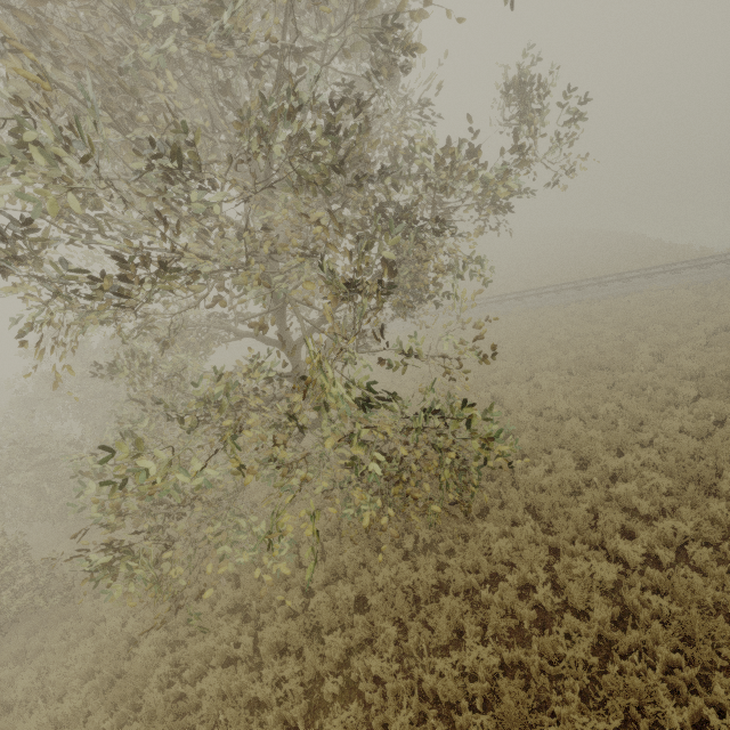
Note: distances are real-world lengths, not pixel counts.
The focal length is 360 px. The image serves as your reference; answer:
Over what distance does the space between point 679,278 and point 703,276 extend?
1006 mm

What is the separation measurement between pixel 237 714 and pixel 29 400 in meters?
17.4

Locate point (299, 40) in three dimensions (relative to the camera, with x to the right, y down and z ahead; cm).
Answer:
(-161, -795, 894)

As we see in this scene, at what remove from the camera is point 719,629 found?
6.05 metres

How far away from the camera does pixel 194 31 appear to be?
4605 millimetres

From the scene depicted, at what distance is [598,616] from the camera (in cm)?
656

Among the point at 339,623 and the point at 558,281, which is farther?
the point at 558,281

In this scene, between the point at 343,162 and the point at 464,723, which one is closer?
the point at 343,162

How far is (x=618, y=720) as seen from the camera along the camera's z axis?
5078 mm

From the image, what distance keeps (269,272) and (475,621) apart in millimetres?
7681

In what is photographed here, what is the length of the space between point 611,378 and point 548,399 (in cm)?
313

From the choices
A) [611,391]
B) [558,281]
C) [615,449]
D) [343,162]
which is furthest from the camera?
[558,281]

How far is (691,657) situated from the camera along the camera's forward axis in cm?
577

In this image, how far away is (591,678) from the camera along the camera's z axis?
19.8 feet

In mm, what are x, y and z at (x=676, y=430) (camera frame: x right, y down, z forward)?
(9048, 1902, 10586)

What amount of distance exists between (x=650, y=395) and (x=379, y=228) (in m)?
12.1

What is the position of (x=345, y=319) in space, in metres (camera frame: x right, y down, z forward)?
(-0.58, -1.31, 10.62)

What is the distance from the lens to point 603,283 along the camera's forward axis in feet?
76.4

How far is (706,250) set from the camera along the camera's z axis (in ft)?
78.1

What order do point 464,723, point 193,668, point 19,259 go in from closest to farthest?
point 19,259
point 464,723
point 193,668

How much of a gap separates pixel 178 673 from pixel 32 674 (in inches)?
159
